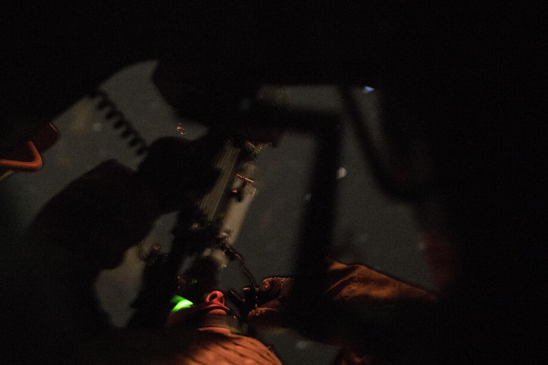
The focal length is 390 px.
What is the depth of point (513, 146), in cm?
62.4
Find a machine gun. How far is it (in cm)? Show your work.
Location: (203, 236)
Opposite edges: (158, 325), (251, 141)
Size in pixels = sqrt((251 - 158)**2 + (325 - 141)**2) = 206 px
Actual size ~ 50.0 cm
Depth = focal length * actual size / size in pixels = 390 * 50.0 / 206 = 94.7 cm
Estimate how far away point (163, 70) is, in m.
0.72
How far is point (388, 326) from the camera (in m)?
0.63
